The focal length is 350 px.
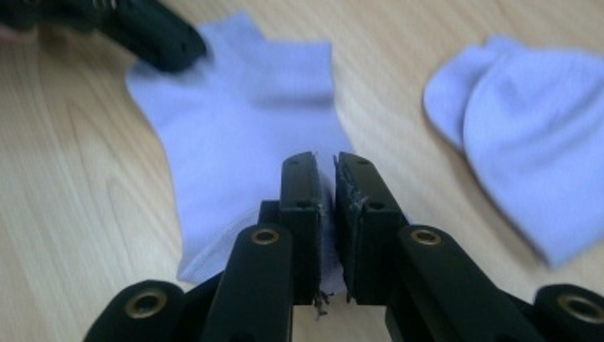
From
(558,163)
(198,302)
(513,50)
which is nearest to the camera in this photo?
(198,302)

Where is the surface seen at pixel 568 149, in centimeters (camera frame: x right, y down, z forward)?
(11.0, -0.9, 14.7)

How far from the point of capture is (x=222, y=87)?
0.546 feet

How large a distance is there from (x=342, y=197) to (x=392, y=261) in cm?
2.2

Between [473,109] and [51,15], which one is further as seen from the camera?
[473,109]

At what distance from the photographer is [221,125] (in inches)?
6.35

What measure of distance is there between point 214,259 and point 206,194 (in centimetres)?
3.3

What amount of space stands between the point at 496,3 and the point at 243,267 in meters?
0.21

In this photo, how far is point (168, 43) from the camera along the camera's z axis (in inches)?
5.84

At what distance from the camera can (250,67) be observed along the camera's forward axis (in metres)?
0.17

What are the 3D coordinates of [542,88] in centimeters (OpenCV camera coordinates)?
(10.6, -3.6, 15.6)

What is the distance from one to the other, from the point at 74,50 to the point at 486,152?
0.21m

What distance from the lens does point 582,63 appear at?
0.507ft

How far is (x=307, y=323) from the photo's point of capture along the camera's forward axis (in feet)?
0.45

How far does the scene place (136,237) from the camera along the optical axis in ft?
0.48

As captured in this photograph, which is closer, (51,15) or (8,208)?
(51,15)

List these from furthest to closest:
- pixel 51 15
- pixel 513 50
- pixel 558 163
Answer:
pixel 513 50, pixel 558 163, pixel 51 15

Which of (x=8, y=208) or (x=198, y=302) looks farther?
(x=8, y=208)

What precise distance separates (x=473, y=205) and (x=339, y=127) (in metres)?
0.07

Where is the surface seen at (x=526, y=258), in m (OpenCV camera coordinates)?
(0.093, 0.036, 0.147)

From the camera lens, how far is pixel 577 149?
14.6 cm

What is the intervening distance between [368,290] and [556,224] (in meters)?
0.10

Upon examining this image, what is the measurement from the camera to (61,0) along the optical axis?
12.0 centimetres
